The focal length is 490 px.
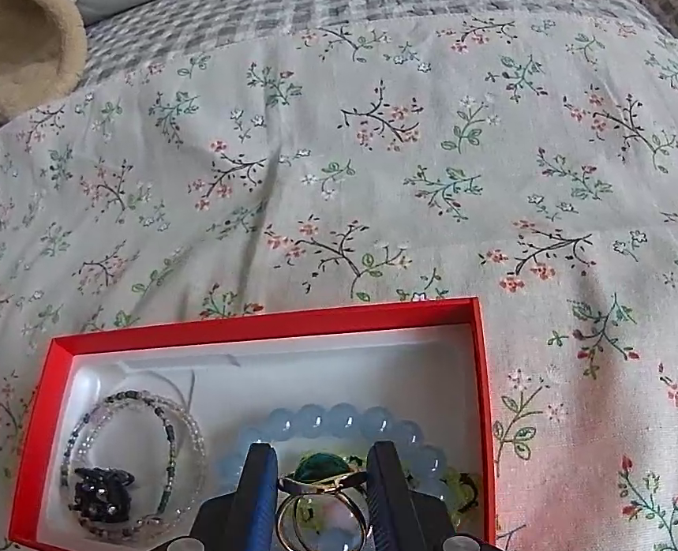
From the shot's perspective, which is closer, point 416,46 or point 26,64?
point 416,46

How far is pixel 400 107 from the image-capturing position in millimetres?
312

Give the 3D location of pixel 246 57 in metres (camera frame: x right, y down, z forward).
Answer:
(-0.069, -0.170, 0.345)

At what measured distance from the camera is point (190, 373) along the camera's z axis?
0.605ft

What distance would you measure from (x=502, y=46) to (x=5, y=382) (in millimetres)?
398

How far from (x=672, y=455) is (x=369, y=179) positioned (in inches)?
8.74

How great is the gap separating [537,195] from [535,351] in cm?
10.7

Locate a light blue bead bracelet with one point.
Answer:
(344, 422)

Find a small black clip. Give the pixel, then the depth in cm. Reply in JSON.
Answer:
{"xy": [105, 492], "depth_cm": 15.0}

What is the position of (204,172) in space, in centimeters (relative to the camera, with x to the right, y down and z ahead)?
(-9.3, -7.4, 32.9)

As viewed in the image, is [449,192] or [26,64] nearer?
[449,192]

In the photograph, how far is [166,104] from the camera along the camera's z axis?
1.131 ft

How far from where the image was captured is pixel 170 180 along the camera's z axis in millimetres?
340

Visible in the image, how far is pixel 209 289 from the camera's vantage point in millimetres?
253

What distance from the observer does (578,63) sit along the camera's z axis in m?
0.289

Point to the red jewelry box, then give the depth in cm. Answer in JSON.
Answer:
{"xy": [36, 474], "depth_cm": 15.9}

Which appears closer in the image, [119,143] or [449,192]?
[449,192]

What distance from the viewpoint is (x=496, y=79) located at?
0.298 m

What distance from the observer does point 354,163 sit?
30.6 cm

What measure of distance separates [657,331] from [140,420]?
0.224 metres

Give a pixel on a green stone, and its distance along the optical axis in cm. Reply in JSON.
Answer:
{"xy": [321, 516], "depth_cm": 12.2}
